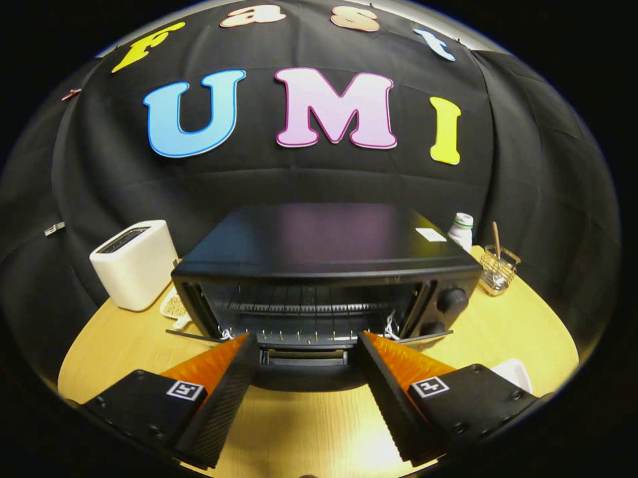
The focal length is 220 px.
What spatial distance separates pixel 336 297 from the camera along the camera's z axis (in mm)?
336

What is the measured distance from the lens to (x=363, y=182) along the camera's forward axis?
25.15 inches

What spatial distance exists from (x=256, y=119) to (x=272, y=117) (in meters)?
0.046

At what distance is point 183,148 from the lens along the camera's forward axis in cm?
47.9

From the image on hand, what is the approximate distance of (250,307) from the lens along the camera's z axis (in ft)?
1.050

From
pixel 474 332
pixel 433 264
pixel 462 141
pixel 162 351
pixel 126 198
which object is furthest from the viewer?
pixel 462 141

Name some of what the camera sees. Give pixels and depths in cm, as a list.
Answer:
- white toaster [134, 264]: 30.6 cm
- toaster oven [317, 265]: 19.2 cm

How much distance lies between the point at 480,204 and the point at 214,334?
1085 millimetres

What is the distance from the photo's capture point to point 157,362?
0.225m

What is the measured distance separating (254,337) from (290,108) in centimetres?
61.8

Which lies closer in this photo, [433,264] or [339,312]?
[433,264]

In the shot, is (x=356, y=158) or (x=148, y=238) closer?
(x=148, y=238)

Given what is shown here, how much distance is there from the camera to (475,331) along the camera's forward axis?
295 millimetres

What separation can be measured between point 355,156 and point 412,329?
0.548m

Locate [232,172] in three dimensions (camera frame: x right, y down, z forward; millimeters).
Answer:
(-239, -216, 548)

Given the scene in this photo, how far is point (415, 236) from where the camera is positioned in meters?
0.253

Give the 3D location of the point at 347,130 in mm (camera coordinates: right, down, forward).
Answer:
(87, -364, 558)

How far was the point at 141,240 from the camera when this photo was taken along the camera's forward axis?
1.092 ft
